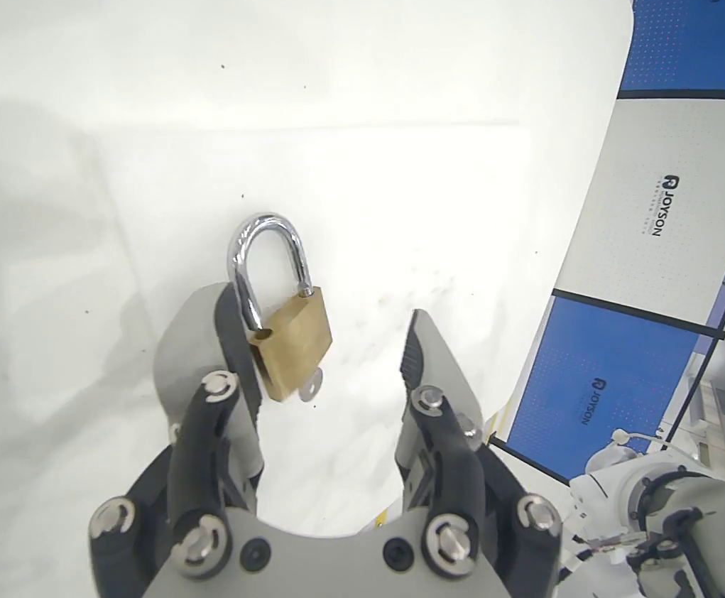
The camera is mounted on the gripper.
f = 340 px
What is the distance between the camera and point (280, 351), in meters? From the viewpoint of this photo, point (280, 351) is 0.145 m away.
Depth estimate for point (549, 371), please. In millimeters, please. Point (549, 371) is at a depth of 2788 mm.
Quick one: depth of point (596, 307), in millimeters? The range from the camera to point (596, 307) is 2546 mm.
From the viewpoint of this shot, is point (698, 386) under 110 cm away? no
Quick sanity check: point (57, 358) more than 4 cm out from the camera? yes
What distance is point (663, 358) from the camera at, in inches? Point (663, 358) has a depth from the camera of 90.3 in.
